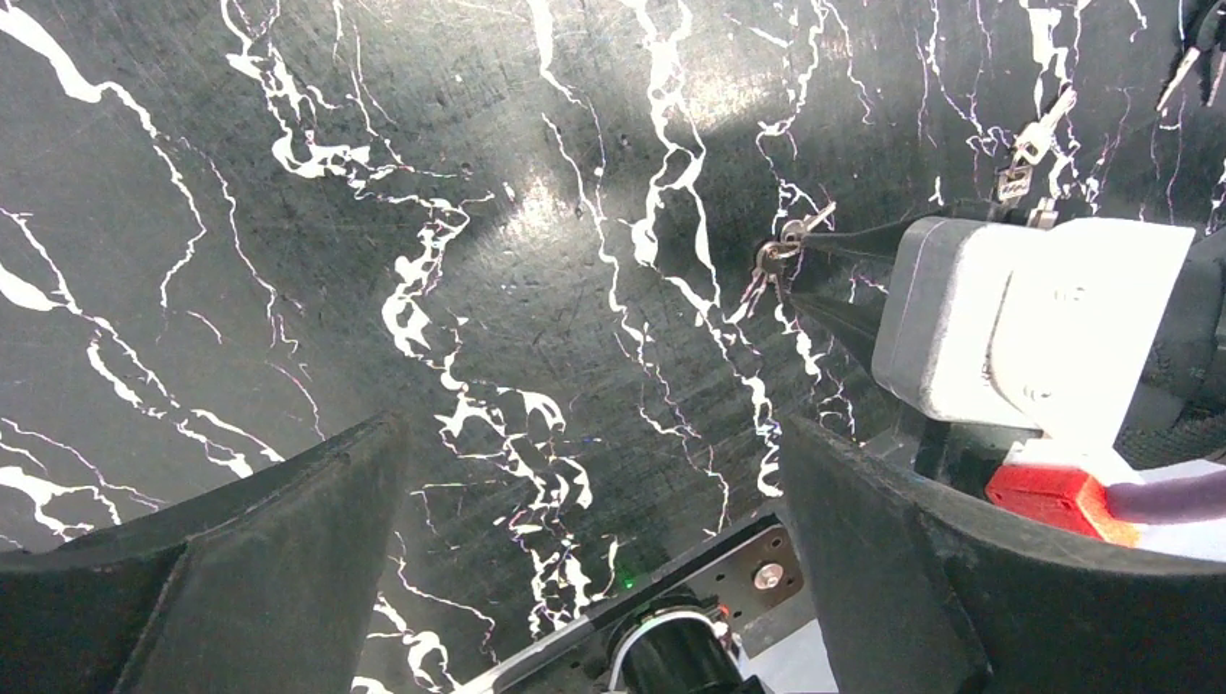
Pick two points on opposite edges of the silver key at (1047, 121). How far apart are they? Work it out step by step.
True span ≈ 4.3 cm
Edges: (1022, 160), (1071, 86)
Span in the image = √((1071 − 1022)² + (160 − 86)²) = 89 px
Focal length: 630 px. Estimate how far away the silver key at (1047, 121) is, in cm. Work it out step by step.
Distance from the camera = focal length × true span ÷ span in the image = 630 × 4.3 ÷ 89 = 30.4 cm
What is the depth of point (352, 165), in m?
0.22
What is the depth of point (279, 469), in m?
0.10
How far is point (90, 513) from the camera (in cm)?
24.4
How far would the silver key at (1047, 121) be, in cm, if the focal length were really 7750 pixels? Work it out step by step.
Distance from the camera = focal length × true span ÷ span in the image = 7750 × 4.3 ÷ 89 = 374.4 cm
